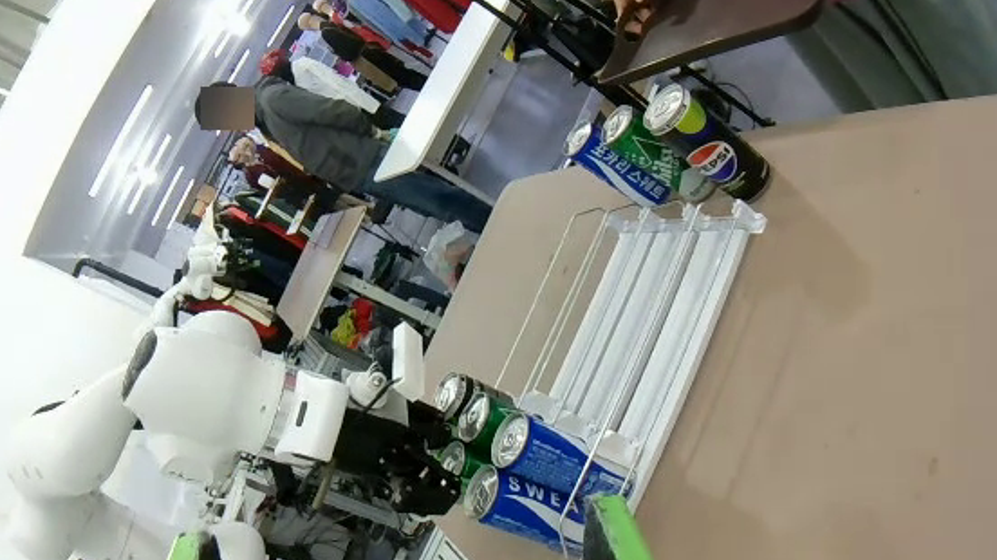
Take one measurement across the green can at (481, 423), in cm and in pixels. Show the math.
Physical size ≈ 5.3 cm
Endpoints: (468, 444), (498, 399)
Size in the image = √((498 − 468)² + (444 − 399)²) = 54 px
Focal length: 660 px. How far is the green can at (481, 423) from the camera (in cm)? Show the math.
Depth = focal length × physical size ÷ size in the image = 660 × 5.3 ÷ 54 = 64.8 cm
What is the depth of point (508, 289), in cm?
103.5
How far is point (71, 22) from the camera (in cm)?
378.9
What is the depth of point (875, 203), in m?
0.468
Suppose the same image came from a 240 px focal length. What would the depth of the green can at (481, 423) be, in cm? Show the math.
Depth = focal length × physical size ÷ size in the image = 240 × 5.3 ÷ 54 = 23.6 cm
